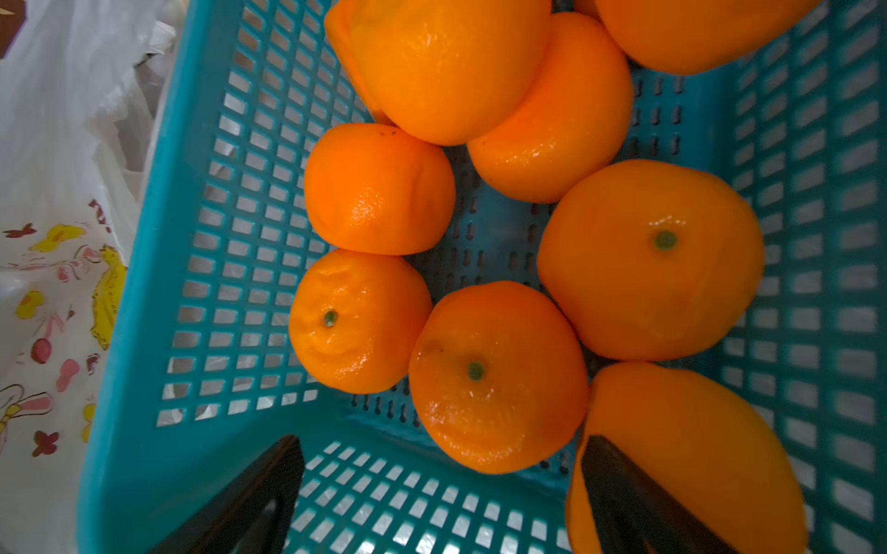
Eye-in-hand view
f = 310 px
Q1. If this photo were cut into a left photo and a right photo, which one, left or right, would the plastic bag at (75, 264) mostly fit into?
A1. Left.

Q2. Would the NumPy slice img[:, :img.shape[1] // 2] include the part of the plastic bag at (75, 264)?
A2. Yes.

Q3. To drag the teal plastic lattice basket at (777, 122) away from the centre of the photo, which way should it be pulled, right or left?
A3. Right.

